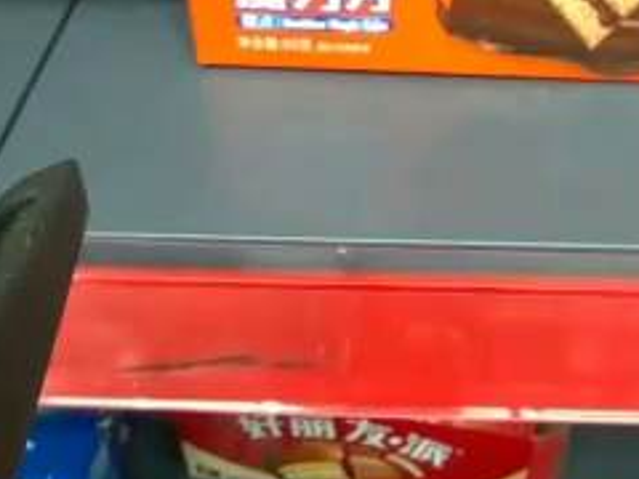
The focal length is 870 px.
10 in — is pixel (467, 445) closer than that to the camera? No.
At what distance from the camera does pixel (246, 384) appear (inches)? About 9.3 in.
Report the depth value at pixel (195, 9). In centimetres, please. About 28.2 cm.
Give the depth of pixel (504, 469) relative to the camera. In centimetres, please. About 56.0 cm.
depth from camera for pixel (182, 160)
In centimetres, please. About 26.1 cm.
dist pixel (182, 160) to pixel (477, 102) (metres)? About 0.094 m.
